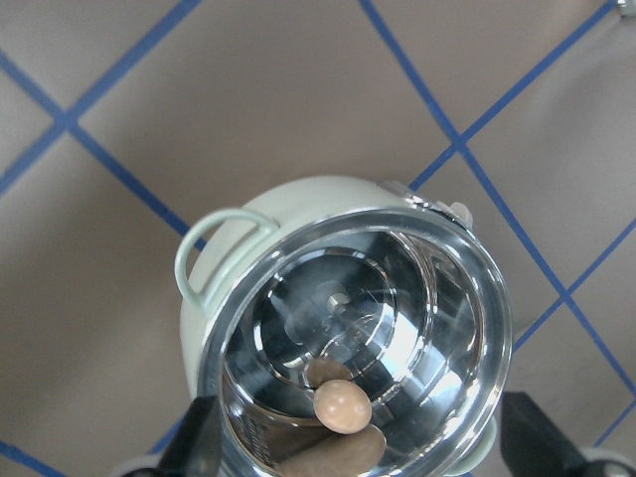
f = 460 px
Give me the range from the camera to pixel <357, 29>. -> 43.2 centimeters
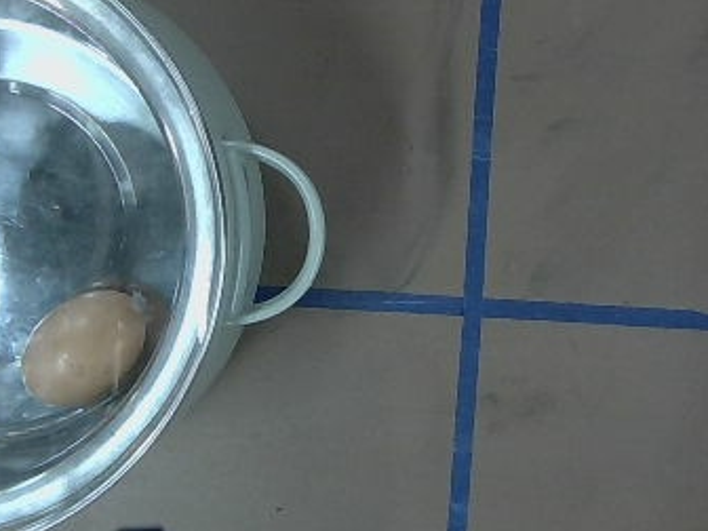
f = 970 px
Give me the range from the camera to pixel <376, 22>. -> 48.8 centimeters
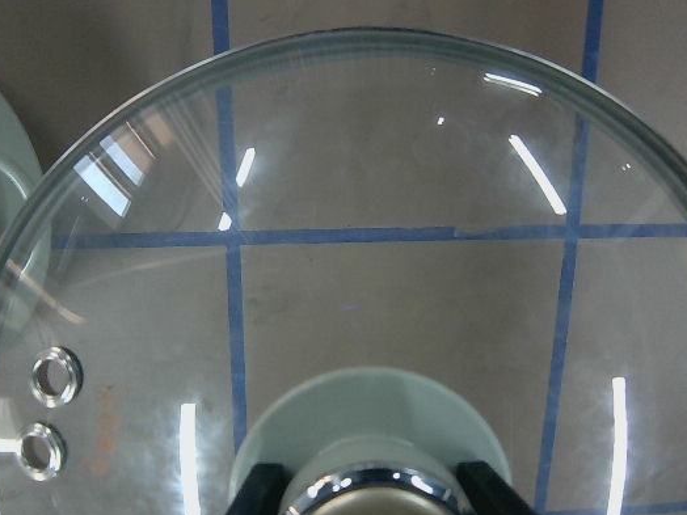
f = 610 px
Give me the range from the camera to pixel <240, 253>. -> 35.9 centimeters
